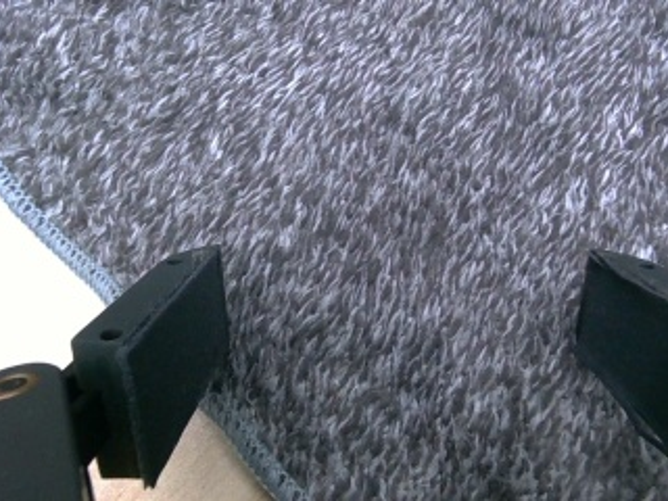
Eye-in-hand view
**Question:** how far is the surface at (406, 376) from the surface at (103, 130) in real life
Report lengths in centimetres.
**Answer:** 9.0 cm

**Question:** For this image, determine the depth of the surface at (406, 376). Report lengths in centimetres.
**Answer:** Depth: 8.8 cm.

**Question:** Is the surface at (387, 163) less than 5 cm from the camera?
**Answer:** No

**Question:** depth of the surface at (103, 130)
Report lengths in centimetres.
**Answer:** The surface at (103, 130) sits about 11.1 cm away.

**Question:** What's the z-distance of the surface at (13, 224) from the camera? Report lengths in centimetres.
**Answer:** Around 11.3 cm.

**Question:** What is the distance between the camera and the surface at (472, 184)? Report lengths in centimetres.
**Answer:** Roughly 10.0 cm.

